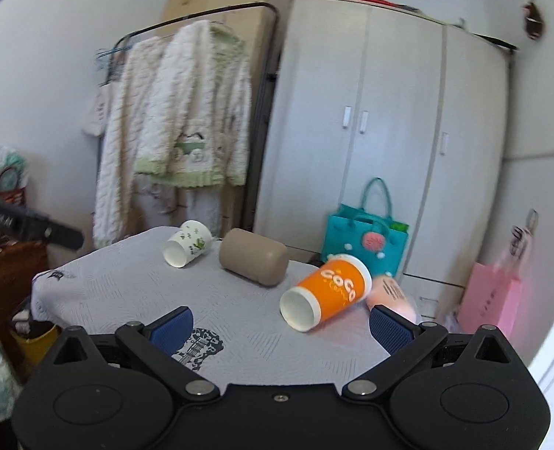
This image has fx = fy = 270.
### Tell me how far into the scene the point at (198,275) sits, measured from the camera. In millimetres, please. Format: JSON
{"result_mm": 448}

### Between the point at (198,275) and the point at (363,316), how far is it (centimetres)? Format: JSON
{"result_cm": 28.3}

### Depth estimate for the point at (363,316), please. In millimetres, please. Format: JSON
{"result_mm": 410}

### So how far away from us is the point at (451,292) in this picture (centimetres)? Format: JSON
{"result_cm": 109.0}

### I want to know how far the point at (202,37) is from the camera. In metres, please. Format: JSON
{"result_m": 0.784}

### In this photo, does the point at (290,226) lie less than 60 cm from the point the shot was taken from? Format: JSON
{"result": false}

